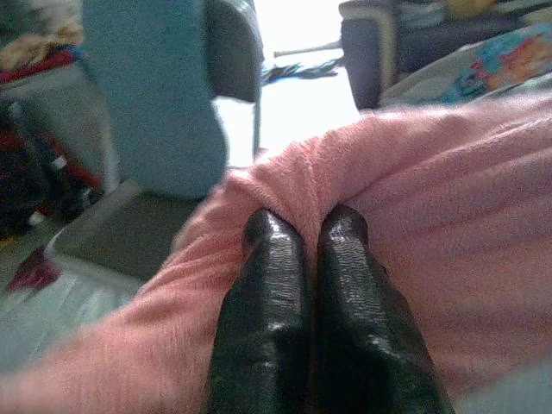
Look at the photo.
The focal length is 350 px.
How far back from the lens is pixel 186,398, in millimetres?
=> Approx. 65 millimetres.
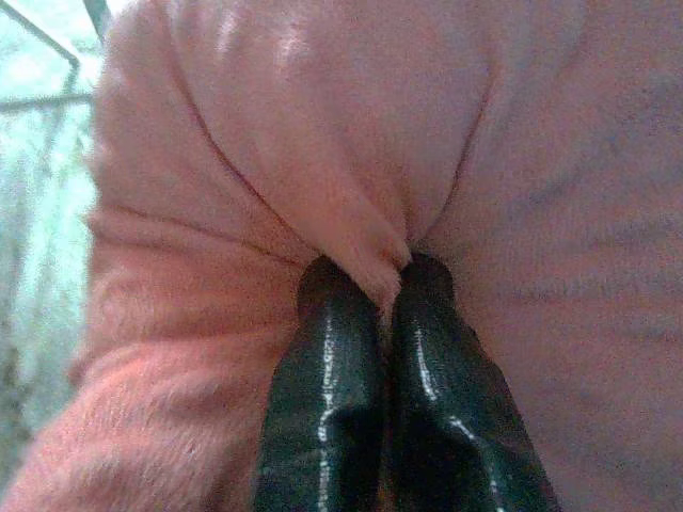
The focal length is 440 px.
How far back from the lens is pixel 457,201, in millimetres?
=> Approx. 90 millimetres.
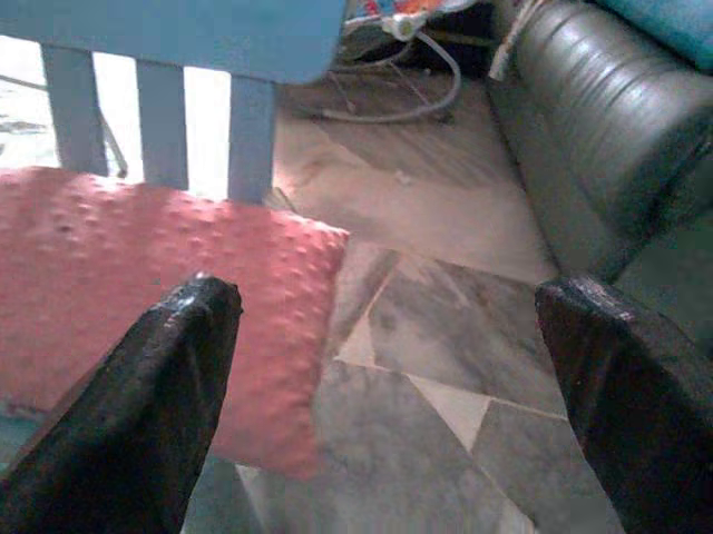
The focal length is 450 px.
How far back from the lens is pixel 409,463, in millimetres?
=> Approx. 637 millimetres.
